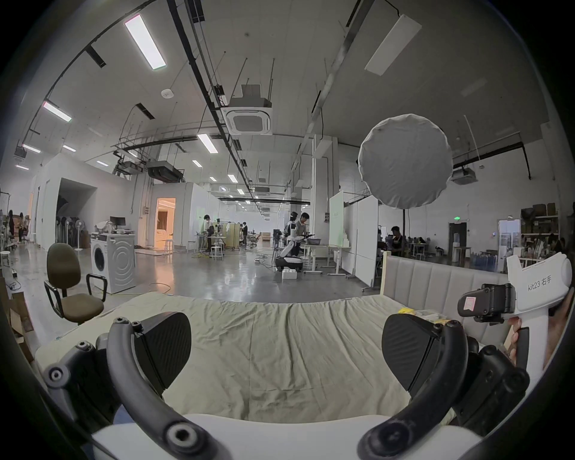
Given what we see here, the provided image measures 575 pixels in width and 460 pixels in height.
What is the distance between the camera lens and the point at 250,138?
6718 mm

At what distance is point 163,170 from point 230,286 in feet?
18.659

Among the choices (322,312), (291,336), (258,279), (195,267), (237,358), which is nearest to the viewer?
(237,358)

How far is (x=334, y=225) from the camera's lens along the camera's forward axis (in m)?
4.608

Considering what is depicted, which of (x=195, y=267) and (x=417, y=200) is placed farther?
(x=195, y=267)

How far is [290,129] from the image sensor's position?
605.7cm

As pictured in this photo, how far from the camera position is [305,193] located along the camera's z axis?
7.884 metres

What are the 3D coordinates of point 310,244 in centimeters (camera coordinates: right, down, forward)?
(60.4, 35.5, 446.6)

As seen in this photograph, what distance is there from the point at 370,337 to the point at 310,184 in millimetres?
7362

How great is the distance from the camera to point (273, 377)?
45.4 centimetres

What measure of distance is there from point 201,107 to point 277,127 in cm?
303.2

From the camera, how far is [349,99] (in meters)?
4.034

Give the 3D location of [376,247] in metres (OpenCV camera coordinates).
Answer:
(1.571, 0.298, 2.769)

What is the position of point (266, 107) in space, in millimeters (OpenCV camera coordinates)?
(-417, -2377, 2722)

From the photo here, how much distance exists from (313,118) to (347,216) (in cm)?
303.5

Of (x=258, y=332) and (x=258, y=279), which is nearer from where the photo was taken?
(x=258, y=332)

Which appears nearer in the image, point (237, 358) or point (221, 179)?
point (237, 358)

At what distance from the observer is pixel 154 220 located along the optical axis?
6054mm

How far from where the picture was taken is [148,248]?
551.3cm

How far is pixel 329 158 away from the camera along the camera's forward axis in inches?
256.14

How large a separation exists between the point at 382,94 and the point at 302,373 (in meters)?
6.100

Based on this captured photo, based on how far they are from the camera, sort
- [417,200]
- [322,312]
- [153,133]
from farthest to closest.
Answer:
[153,133], [417,200], [322,312]

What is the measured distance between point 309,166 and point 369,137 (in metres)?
6.668
